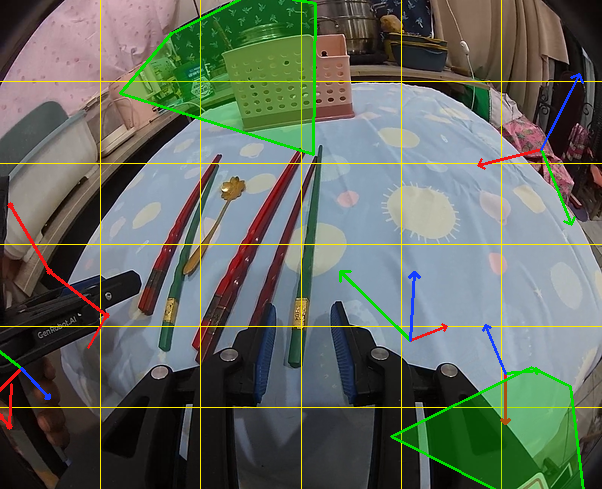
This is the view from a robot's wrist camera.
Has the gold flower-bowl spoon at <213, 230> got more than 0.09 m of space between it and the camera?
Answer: Yes
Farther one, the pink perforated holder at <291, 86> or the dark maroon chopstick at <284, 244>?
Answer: The pink perforated holder, I'd say.
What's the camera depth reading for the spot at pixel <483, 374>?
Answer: Close to 0.087 m.
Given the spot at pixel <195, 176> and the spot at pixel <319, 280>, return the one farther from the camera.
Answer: The spot at pixel <195, 176> is the more distant one.
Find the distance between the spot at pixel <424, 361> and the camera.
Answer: Its depth is about 0.102 m.
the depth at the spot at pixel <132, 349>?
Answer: 0.133 m from the camera.
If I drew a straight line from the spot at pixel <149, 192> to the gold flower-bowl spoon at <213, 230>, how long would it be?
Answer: 0.189 m or so.
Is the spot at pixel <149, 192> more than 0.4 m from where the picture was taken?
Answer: No
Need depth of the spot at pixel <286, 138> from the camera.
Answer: That's 0.290 m.
